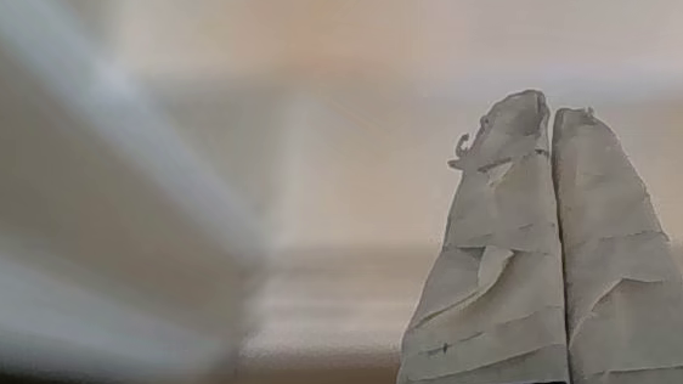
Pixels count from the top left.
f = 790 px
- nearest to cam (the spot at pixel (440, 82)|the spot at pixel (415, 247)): the spot at pixel (440, 82)
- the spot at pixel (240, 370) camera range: 0.885 meters
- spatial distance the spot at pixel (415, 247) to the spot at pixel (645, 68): 0.489 meters
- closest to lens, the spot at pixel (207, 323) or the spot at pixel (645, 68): the spot at pixel (645, 68)
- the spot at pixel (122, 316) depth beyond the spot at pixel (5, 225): 0.135 meters
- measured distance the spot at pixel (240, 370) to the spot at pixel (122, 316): 0.338 meters
